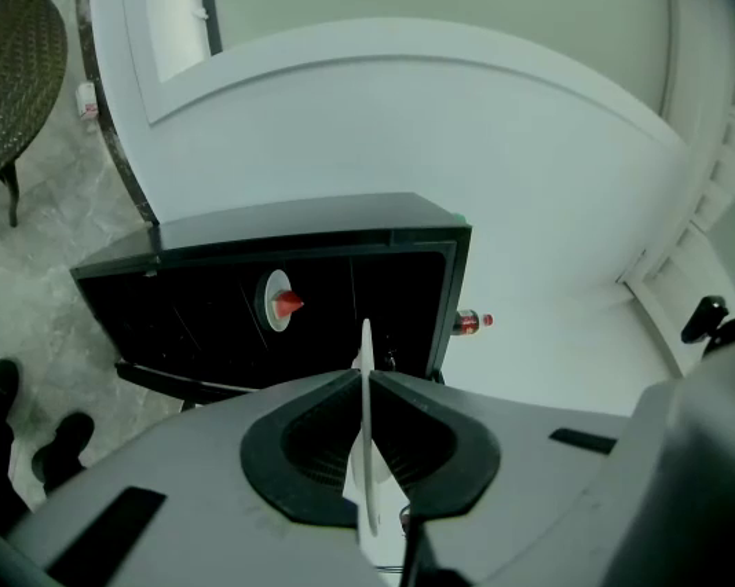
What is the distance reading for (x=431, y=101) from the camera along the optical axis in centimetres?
37.6

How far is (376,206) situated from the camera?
374 mm

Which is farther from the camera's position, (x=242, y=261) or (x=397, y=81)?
(x=397, y=81)

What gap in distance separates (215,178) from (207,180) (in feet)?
0.11

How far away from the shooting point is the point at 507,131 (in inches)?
16.44

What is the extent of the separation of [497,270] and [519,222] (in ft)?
0.70

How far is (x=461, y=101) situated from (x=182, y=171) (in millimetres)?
825

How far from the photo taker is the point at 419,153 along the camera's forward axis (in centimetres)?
47.5

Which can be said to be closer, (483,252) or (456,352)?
(483,252)

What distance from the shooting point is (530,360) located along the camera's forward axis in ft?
2.68

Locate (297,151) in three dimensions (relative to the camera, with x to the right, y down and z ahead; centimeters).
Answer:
(-18.1, -36.9, 45.4)

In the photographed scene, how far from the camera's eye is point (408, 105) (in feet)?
1.26

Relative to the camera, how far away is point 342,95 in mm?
364

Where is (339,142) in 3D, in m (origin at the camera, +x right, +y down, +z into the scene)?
(-0.070, -0.383, 0.445)

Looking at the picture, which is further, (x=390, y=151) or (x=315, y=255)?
(x=390, y=151)

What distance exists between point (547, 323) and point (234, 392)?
134.2 centimetres

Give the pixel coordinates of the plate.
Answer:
(368, 474)

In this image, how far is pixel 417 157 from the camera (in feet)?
1.58
